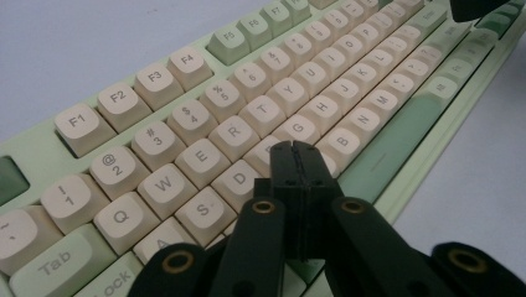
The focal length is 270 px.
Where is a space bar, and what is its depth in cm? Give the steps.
Location: (366, 177)
Edges: (377, 135), (404, 159)
Span in pixels = √((404 - 377)² + (159 - 135)²) = 36 px
Physical span ≈ 1.7 cm
Distance = focal length × physical span / span in pixels = 270 × 1.7 / 36 = 12.8 cm
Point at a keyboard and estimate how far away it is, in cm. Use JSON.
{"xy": [356, 77], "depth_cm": 15.0}
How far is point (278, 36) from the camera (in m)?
0.17
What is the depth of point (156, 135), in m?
0.12
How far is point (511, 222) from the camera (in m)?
0.14
